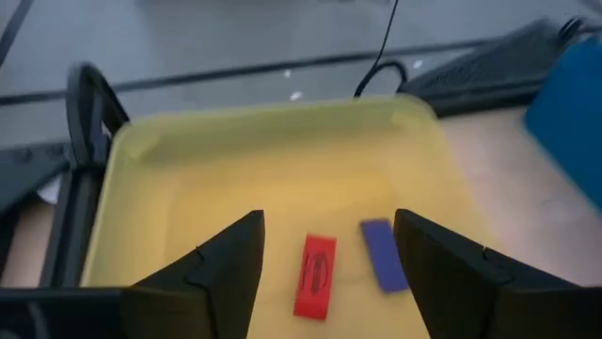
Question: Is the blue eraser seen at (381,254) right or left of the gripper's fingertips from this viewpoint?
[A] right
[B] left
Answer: A

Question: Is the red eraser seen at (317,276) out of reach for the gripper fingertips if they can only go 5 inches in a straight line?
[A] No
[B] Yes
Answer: A

